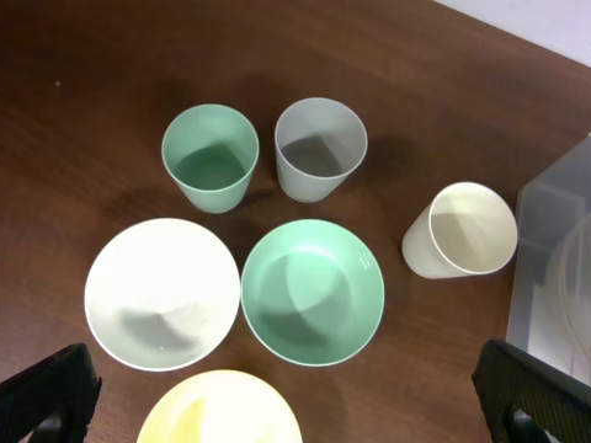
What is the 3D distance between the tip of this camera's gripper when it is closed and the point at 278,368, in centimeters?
27.2

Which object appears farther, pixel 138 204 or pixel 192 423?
pixel 138 204

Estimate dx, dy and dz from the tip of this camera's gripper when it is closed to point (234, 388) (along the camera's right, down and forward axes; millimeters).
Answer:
(-47, 99, 222)

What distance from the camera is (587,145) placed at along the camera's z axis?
343mm

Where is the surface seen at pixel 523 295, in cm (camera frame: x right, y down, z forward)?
(21.7, 7.1, 38.0)

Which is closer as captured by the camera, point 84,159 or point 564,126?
point 84,159

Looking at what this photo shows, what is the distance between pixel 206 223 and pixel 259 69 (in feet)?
0.62

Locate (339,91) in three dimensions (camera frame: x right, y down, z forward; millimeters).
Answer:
(49, -147, 454)

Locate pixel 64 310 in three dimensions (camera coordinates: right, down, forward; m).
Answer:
(-0.201, 0.078, 0.342)

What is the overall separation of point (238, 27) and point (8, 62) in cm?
24.8

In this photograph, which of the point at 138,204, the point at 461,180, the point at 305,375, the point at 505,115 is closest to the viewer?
the point at 305,375

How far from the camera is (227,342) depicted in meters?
0.35

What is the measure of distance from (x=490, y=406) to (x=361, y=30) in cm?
48.4

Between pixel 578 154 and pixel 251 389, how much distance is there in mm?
347

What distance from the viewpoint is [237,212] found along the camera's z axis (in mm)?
392

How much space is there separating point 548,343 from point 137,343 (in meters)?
0.34

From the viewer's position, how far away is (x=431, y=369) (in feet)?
1.20

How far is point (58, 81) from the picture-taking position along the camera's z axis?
0.41 metres

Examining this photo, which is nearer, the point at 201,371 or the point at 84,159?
the point at 201,371

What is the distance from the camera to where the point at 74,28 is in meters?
0.44

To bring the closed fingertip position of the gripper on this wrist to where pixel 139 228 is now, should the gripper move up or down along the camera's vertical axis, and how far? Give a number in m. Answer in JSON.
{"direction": "up", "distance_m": 0.028}

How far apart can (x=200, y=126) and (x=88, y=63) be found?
185mm

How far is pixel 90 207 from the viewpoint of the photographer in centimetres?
37.4

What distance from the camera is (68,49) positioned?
0.43 m

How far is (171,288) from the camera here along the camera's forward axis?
1.160ft

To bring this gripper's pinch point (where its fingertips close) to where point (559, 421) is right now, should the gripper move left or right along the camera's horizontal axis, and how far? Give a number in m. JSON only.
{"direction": "right", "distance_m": 0.048}

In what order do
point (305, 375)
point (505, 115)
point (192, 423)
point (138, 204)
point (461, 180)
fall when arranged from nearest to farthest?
1. point (192, 423)
2. point (305, 375)
3. point (138, 204)
4. point (461, 180)
5. point (505, 115)
